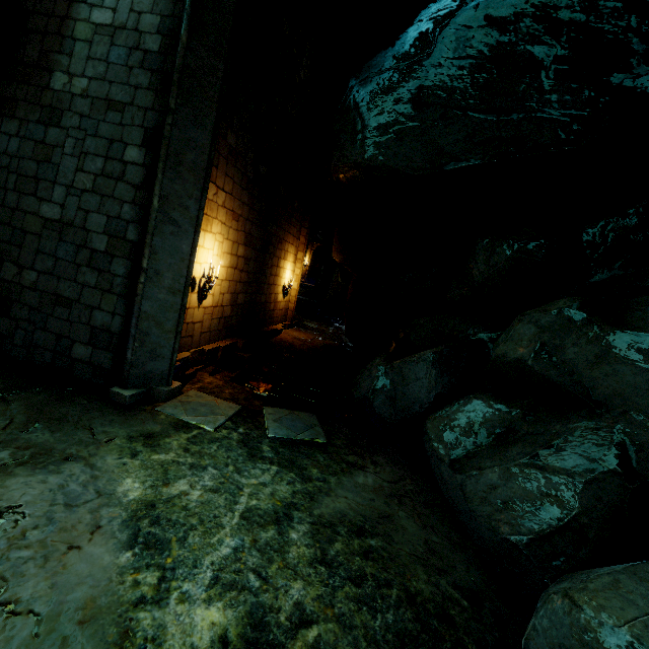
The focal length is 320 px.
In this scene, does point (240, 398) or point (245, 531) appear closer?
point (245, 531)

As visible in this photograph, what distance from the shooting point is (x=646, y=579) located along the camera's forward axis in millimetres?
2697

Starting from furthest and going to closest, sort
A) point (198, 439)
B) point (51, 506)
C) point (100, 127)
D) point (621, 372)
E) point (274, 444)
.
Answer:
1. point (100, 127)
2. point (274, 444)
3. point (198, 439)
4. point (621, 372)
5. point (51, 506)

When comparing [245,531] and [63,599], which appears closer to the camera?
[63,599]

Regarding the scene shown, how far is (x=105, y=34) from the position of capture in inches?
231

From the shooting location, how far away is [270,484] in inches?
174

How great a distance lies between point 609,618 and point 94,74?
9.82m

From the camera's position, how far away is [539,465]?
13.5ft

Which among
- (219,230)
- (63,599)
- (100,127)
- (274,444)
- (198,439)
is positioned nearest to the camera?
(63,599)

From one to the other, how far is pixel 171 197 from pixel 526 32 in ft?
20.7

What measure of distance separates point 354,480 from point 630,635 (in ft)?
11.3

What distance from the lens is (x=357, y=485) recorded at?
203 inches

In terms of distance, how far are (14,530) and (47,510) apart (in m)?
0.29

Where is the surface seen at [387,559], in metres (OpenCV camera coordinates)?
(0.74, 2.76, 3.81)

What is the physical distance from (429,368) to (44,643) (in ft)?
18.7

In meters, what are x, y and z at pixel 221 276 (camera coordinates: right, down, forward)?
(-2.56, -1.20, 8.07)

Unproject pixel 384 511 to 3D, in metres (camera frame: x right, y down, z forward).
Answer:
(0.88, 2.71, 4.71)

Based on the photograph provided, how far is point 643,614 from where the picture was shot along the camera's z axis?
2393 mm

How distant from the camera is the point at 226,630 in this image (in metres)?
2.58

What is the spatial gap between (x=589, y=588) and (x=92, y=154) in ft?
29.0

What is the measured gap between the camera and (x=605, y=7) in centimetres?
482

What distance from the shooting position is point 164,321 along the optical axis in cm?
570

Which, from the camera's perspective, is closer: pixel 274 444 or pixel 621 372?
pixel 621 372
